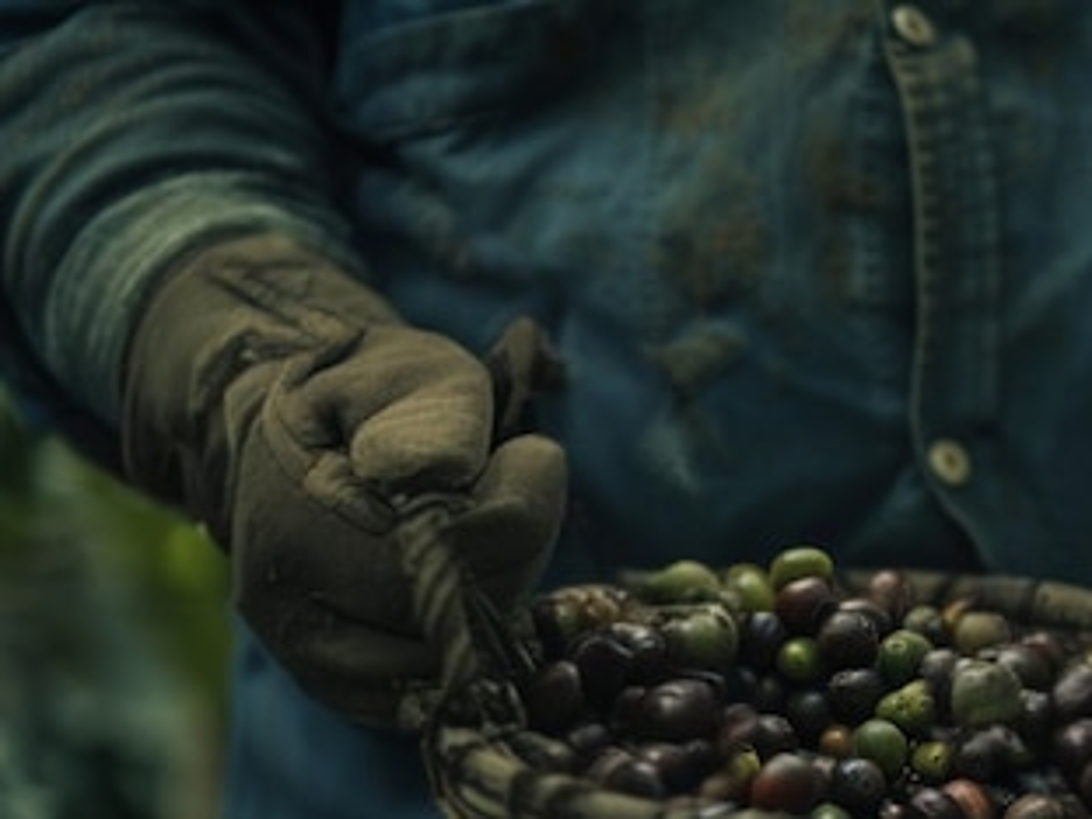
<question>teleop here, will the work glove near (334, 456) fit between the pads at 0.29 meters open?</question>
<answer>Yes.</answer>
